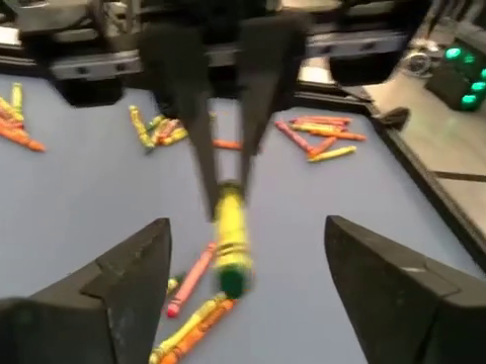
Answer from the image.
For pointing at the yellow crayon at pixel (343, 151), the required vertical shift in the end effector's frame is down.
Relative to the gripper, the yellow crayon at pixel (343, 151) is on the right.
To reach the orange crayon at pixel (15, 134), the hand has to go left.
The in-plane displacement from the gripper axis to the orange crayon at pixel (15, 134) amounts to 24.8 cm to the left and 2.9 cm down.
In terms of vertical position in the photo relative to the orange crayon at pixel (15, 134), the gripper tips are further down.
